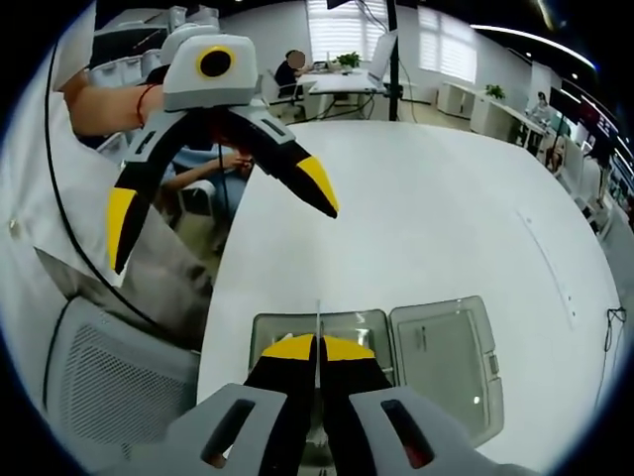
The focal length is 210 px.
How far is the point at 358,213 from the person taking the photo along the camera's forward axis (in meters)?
0.31

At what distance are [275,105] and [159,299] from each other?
4379 mm

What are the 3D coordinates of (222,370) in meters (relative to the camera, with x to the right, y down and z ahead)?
(-0.102, 0.137, 0.178)

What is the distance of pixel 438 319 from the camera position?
0.17m

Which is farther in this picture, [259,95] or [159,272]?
[259,95]

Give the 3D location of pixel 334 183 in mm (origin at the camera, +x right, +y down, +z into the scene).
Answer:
(30, -106, 367)

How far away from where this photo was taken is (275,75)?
247.1 cm

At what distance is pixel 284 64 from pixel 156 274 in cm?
349.5

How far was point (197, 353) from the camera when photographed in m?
0.20

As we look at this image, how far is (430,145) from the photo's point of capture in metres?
0.47

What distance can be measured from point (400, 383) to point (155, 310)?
26.6 centimetres

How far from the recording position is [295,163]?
0.14 metres

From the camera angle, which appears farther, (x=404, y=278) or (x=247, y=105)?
(x=404, y=278)

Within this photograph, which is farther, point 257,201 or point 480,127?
point 480,127

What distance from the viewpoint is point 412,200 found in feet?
1.06

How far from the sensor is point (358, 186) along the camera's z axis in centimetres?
35.7

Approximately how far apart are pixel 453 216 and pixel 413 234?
0.10 metres

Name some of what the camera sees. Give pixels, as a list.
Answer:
- thin clear divider (324, 318)
